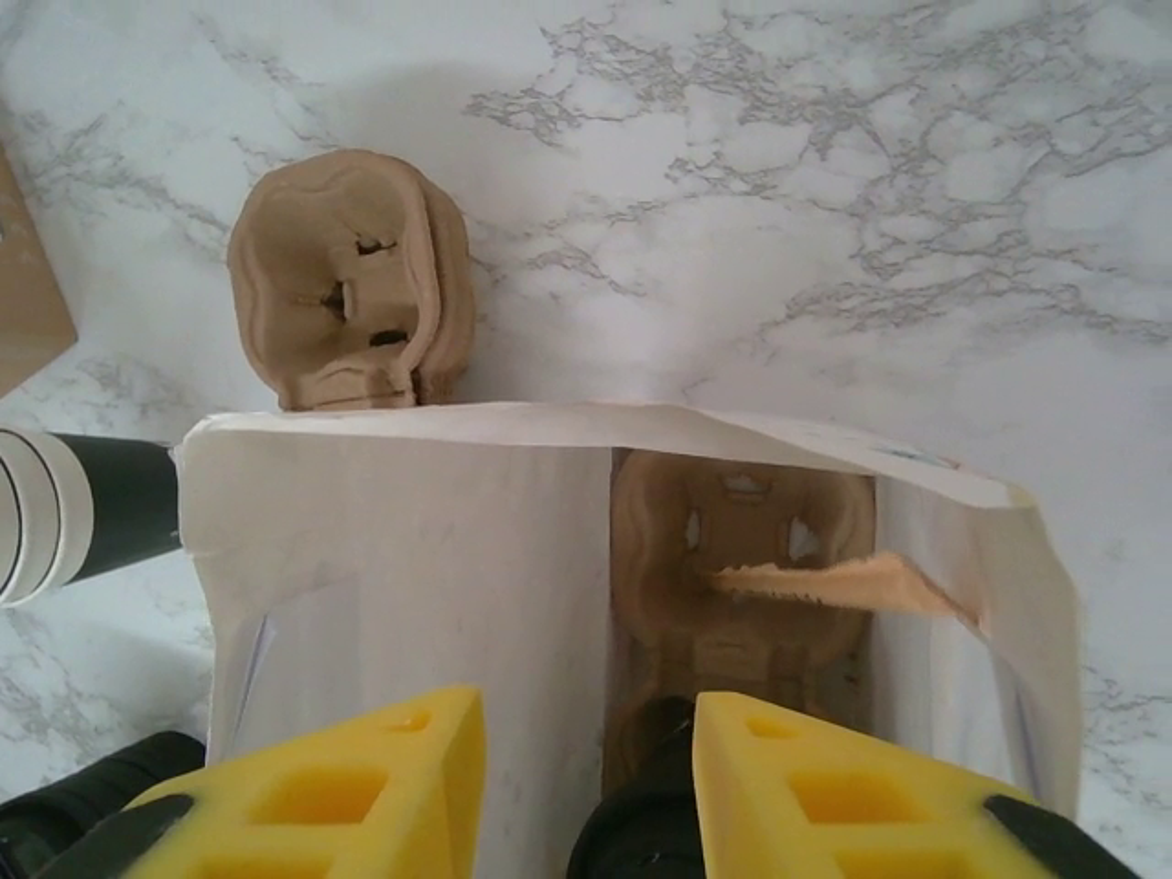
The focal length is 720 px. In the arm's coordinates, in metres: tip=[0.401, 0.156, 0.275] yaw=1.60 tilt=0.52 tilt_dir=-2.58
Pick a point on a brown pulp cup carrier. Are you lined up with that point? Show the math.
Brown pulp cup carrier: pixel (742, 550)
Spot straight below the gripper: (747, 529)
Error right in the image: about -0.002 m
Error up in the image: about -0.010 m
Image right, in the arm's axes = (cos(yaw), sin(yaw)) = (cos(1.60), sin(1.60)) = (-0.029, 1.000)
Image up, in the arm's axes = (-sin(yaw), cos(yaw)) = (-1.000, -0.029)
Move = error right * image right + error up * image up = -0.002 * (-0.029, 1.000) + (-0.010) * (-1.000, -0.029) = (0.010, -0.002) m
Goal = tip + move = (0.401, 0.156) + (0.010, -0.002) = (0.411, 0.154) m
Length of the move = sqrt(0.010^2 + (-0.002)^2) = 0.010 m
Lined up (within 0.02 m)? 0.010 < 0.02, so yes
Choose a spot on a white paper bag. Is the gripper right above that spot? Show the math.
White paper bag: pixel (403, 568)
Spot straight below the gripper: (747, 529)
Error right in the image: about -0.059 m
Error up in the image: about 0.010 m, after correcting for the viewing angle (in raw pixels, the point is below the landing spot)
Image right, in the arm's axes = (cos(yaw), sin(yaw)) = (cos(1.60), sin(1.60)) = (-0.029, 1.000)
Image up, in the arm's axes = (-sin(yaw), cos(yaw)) = (-1.000, -0.029)
Move = error right * image right + error up * image up = -0.059 * (-0.029, 1.000) + 0.010 * (-1.000, -0.029) = (-0.008, -0.059) m
Goal = tip + move = (0.401, 0.156) + (-0.008, -0.059) = (0.393, 0.097) m
Length of the move = sqrt((-0.008)^2 + (-0.059)^2) = 0.060 m
Lined up (within 0.02 m)? 0.060 >= 0.02, so no
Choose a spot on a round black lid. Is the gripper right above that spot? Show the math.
Round black lid: pixel (645, 852)
Spot straight below the gripper: (747, 529)
Error right in the image: about -0.022 m
Error up in the image: about -0.089 m
Image right, in the arm's axes = (cos(yaw), sin(yaw)) = (cos(1.60), sin(1.60)) = (-0.029, 1.000)
Image up, in the arm's axes = (-sin(yaw), cos(yaw)) = (-1.000, -0.029)
Move = error right * image right + error up * image up = -0.022 * (-0.029, 1.000) + (-0.089) * (-1.000, -0.029) = (0.090, -0.019) m
Goal = tip + move = (0.401, 0.156) + (0.090, -0.019) = (0.491, 0.137) m
Length of the move = sqrt(0.090^2 + (-0.019)^2) = 0.092 m
Lined up (within 0.02 m)? 0.092 >= 0.02, so no
